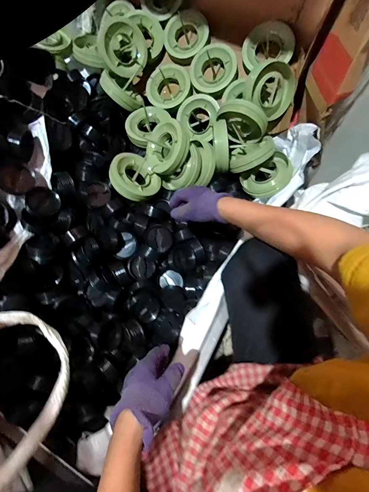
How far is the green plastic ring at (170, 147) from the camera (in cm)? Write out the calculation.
Endpoints: (171, 119), (171, 173)
True span ≈ 14.0 cm
Span in pixels = 173 − 119 = 54 px
Focal length ≈ 260 px
Depth = focal length × true span ÷ span in pixels = 260 × 14.0 ÷ 54 = 67.4 cm
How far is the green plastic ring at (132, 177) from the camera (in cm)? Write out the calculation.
Endpoints: (115, 156), (149, 198)
True span ≈ 14.2 cm
Span in pixels = √((149 − 115)² + (198 − 156)²) = 54 px
Depth = focal length × true span ÷ span in pixels = 260 × 14.2 ÷ 54 = 68.4 cm
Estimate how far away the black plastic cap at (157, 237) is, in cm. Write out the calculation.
Endpoints: (145, 239), (173, 239)
True span ≈ 7.0 cm
Span in pixels = 173 − 145 = 28 px
Depth = focal length × true span ÷ span in pixels = 260 × 7.0 ÷ 28 = 65.0 cm
